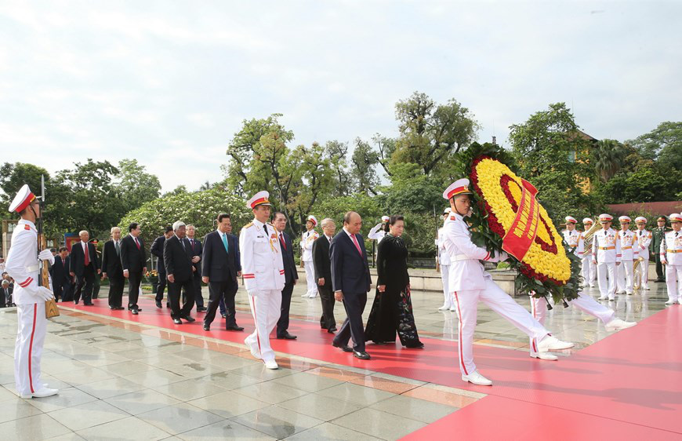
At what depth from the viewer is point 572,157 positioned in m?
28.1

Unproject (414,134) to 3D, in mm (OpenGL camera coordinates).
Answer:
(5853, 6854, -40188)

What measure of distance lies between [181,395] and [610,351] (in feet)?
16.1

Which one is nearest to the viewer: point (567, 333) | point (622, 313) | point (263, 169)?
point (567, 333)

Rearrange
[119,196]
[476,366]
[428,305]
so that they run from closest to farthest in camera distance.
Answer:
[476,366]
[428,305]
[119,196]

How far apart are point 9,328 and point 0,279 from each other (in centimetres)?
737

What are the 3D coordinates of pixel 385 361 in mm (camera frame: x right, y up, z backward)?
(513, -1628, -5824)

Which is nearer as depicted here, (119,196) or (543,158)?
(543,158)

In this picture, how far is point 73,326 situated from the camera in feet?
28.9

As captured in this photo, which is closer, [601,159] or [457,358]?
[457,358]

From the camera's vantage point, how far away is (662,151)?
1881 inches

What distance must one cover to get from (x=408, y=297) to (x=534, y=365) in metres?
1.73

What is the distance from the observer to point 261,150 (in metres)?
34.5

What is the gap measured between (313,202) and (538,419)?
31.6 meters

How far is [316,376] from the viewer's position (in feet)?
17.2

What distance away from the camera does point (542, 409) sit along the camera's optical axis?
4090 millimetres

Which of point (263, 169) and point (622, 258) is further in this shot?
point (263, 169)

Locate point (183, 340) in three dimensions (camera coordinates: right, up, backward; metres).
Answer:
(-2.31, -1.76, -7.35)

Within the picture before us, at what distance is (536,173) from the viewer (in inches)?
981

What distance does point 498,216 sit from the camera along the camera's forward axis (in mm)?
4930

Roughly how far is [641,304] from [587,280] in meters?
3.59

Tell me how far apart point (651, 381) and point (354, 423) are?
9.83 ft

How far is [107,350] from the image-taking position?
6.79 metres
